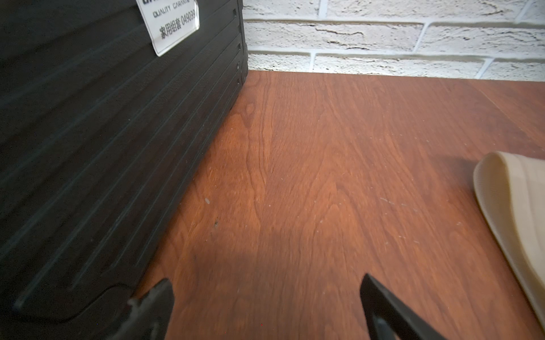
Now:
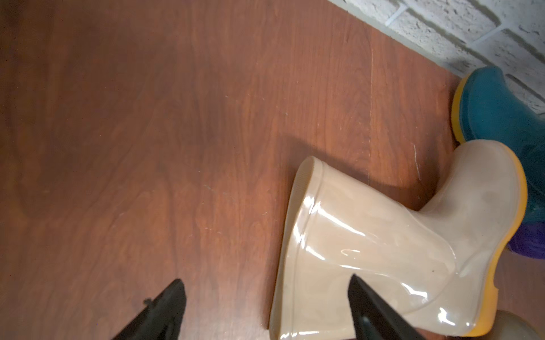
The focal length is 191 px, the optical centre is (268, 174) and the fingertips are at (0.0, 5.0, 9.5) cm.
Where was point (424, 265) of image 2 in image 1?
out of view
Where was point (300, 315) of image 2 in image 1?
out of view
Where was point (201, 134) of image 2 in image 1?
[361, 162]
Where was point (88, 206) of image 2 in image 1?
[296, 215]
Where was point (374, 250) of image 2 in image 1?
out of view
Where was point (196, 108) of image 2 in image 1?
[351, 147]
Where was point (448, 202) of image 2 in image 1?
out of view
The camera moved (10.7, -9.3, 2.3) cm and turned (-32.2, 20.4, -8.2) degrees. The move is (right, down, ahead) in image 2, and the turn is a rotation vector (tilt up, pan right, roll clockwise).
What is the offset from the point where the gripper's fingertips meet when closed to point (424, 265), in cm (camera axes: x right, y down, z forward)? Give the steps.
In image 1: out of view, so can't triangulate
Depth: about 20.4 cm
Right of the camera: about 16.8 cm
Down from the camera: about 9.1 cm
From the fingertips = (right, down, depth) - fingertips = (16.8, 9.1, 20.4) - (0.0, 5.0, 9.5) = (16.8, 4.1, 10.9) cm
Would closing now pinch that exact spot? no
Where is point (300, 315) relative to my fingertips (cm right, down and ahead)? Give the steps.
In image 1: out of view, so can't triangulate
Depth: about 18.6 cm
Right of the camera: about 3.1 cm
Down from the camera: about 12.8 cm
From the fingertips = (right, down, depth) - fingertips = (3.1, 12.8, 18.6) - (0.0, 5.0, 9.5) = (3.1, 7.8, 9.1) cm
Would closing now pinch that exact spot? no
